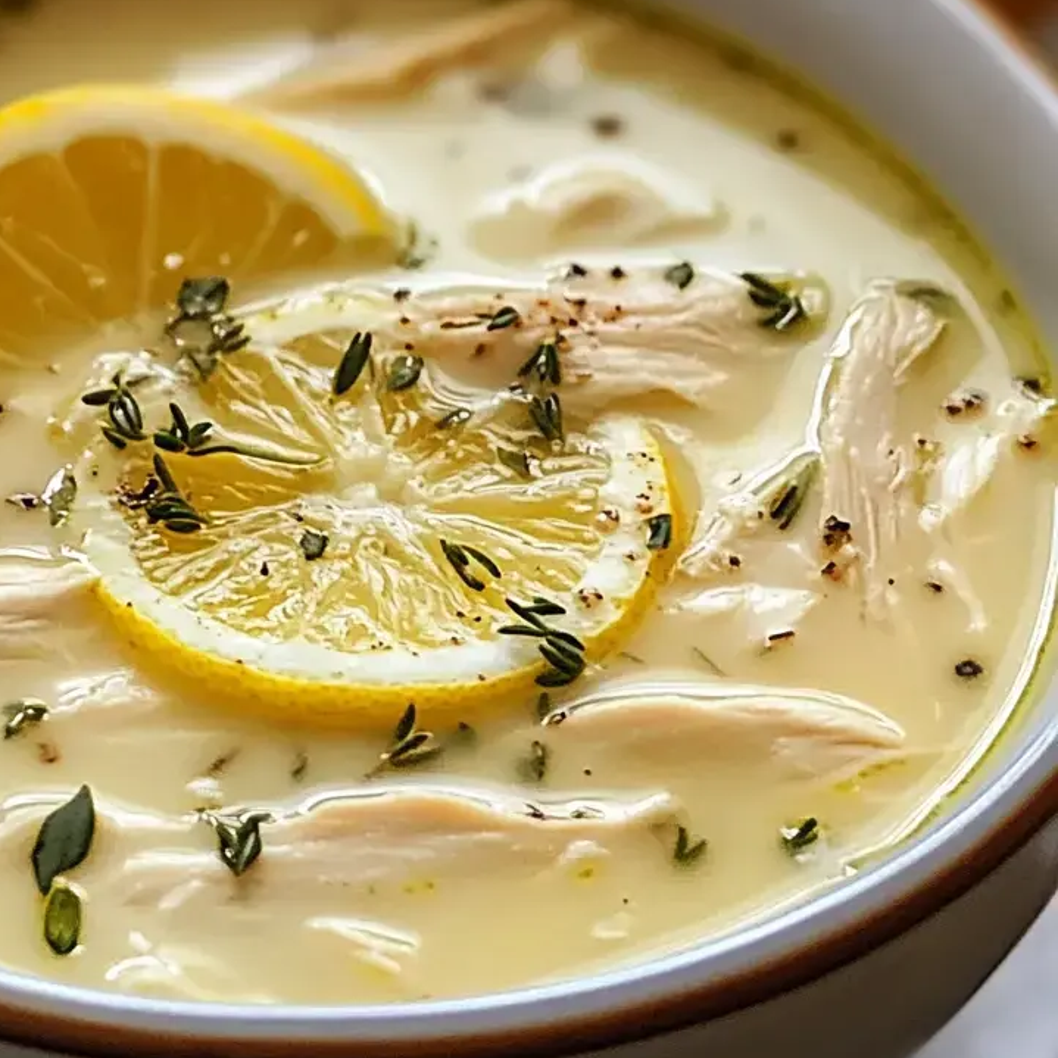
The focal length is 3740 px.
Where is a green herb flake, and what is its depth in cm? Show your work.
Position in the image: (64, 839)
Endpoints: (38, 889), (90, 789)
Size in pixels = √((90 − 38)² + (889 − 789)²) = 113 px
Physical size ≈ 1.0 cm
Distance = focal length × physical size / size in pixels = 3740 × 1.0 / 113 = 33.1 cm
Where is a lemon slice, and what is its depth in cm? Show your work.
Position in the image: (365, 526)
Endpoints: (90, 508), (668, 558)
Size in pixels = √((668 − 90)² + (558 − 508)²) = 580 px
Physical size ≈ 5.6 cm
Distance = focal length × physical size / size in pixels = 3740 × 5.6 / 580 = 36.1 cm
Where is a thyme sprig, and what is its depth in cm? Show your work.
Position in the image: (206, 446)
Endpoints: (155, 431), (317, 464)
Size in pixels = √((317 − 155)² + (464 − 431)²) = 165 px
Physical size ≈ 1.6 cm
Distance = focal length × physical size / size in pixels = 3740 × 1.6 / 165 = 36.3 cm
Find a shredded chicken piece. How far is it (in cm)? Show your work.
Position in the image: (392, 842)
Endpoints: (121, 874), (677, 807)
Size in pixels = √((677 − 121)² + (874 − 807)²) = 560 px
Physical size ≈ 5.1 cm
Distance = focal length × physical size / size in pixels = 3740 × 5.1 / 560 = 34.1 cm
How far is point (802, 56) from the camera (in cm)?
43.3
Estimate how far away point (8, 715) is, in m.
0.353
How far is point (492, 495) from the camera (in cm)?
36.8
